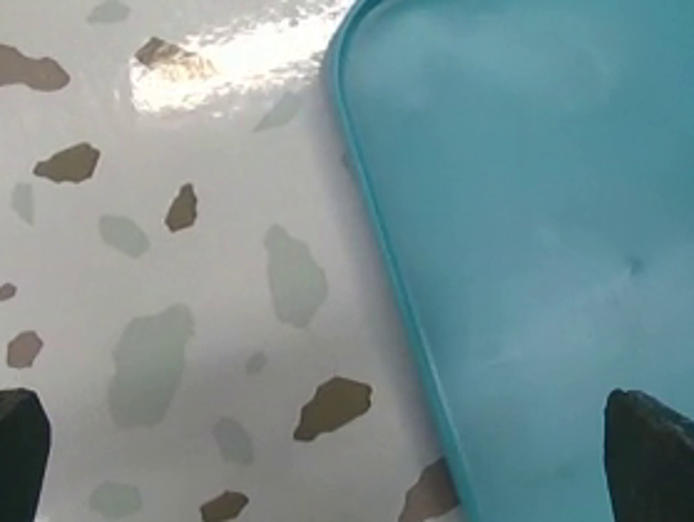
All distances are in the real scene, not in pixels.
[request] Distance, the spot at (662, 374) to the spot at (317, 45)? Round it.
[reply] 11cm
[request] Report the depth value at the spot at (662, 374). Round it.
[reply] 22cm
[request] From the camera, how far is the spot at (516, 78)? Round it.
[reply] 22cm
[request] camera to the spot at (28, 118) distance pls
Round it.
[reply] 20cm
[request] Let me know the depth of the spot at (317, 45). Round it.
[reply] 21cm
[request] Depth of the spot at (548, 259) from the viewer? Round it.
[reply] 22cm
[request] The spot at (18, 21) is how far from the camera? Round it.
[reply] 20cm
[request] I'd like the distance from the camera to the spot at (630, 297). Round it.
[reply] 22cm
